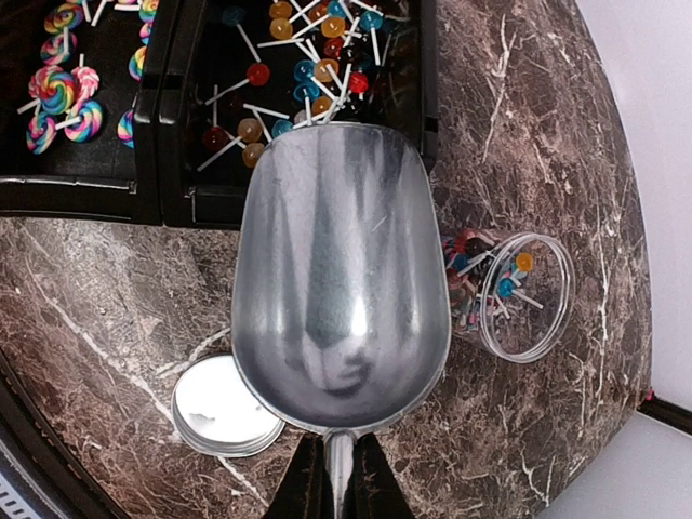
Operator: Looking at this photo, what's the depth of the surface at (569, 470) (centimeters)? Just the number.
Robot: 41.6
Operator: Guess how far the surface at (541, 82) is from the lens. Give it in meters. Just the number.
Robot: 0.317
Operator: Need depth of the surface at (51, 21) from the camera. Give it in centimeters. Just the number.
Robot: 15.1
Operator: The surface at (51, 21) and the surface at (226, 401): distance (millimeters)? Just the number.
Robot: 292
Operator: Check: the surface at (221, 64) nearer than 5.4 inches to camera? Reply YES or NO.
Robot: NO
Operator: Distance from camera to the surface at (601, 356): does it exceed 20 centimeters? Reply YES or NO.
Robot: YES
